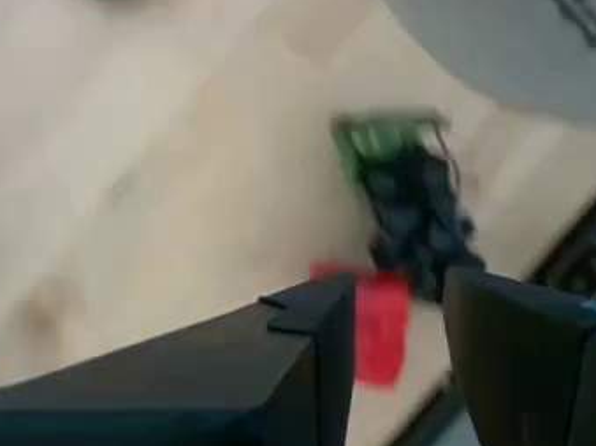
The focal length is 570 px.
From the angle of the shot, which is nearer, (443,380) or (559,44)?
(559,44)

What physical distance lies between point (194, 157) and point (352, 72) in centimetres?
10.2

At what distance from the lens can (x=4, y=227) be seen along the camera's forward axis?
1.026 feet

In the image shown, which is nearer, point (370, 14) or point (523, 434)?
point (523, 434)

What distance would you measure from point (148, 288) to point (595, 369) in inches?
11.64

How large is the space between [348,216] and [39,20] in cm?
19.7

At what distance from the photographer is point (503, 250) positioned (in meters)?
0.366

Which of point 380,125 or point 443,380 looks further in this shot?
point 443,380

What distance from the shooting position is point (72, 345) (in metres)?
0.331

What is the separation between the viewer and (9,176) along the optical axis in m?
0.308

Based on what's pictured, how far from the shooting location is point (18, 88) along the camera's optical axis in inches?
11.82

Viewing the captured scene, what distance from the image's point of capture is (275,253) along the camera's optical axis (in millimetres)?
341

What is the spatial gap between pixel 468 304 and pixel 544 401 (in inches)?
1.08

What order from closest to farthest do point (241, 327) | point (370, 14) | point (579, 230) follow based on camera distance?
1. point (241, 327)
2. point (370, 14)
3. point (579, 230)

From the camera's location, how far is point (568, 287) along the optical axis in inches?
13.43

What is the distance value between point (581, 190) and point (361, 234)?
6.11 inches

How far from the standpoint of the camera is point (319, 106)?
327 mm

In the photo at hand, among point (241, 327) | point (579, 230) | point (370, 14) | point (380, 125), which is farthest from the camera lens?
point (579, 230)

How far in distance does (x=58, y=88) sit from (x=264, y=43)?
111 millimetres

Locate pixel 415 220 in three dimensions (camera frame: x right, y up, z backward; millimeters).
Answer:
(60, 1, -285)

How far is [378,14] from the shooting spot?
32.2 centimetres

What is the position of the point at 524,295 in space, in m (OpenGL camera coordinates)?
(0.034, -0.011, -0.083)

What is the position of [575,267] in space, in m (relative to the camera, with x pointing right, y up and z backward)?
(0.174, -0.028, -0.345)
